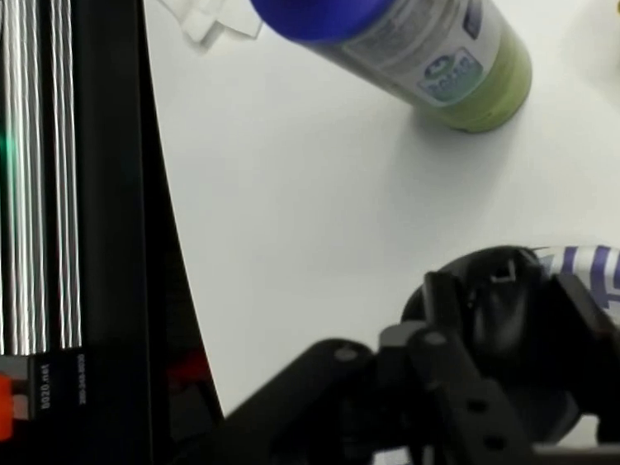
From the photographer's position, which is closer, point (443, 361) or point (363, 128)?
point (443, 361)

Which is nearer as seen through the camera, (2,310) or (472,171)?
(472,171)

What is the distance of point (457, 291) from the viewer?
159 millimetres

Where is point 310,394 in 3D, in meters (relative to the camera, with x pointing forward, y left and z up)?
(0.107, 0.000, -0.029)

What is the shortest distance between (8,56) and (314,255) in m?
0.229

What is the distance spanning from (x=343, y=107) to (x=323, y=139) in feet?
0.065

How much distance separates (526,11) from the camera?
26.2 centimetres

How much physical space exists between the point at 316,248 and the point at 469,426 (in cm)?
23.2

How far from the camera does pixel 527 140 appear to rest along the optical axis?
0.856 ft

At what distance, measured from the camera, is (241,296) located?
0.344 metres

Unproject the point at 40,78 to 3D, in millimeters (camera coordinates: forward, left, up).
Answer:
(396, 162, 93)

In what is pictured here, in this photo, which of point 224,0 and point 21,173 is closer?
point 224,0

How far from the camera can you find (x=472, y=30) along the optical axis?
18.8 cm

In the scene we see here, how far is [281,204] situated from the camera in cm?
33.1

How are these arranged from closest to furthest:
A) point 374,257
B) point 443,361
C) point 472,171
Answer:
point 443,361 < point 472,171 < point 374,257

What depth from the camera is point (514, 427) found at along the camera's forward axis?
0.291ft

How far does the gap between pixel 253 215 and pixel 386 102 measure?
97 millimetres

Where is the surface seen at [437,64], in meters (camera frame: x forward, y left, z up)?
(0.185, -0.040, 0.052)

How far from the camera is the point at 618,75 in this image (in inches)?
9.48

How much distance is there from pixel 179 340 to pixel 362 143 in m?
0.179

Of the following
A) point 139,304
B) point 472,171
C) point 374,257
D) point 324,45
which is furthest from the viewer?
point 139,304

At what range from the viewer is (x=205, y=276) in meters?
0.358

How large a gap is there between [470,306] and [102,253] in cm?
29.8
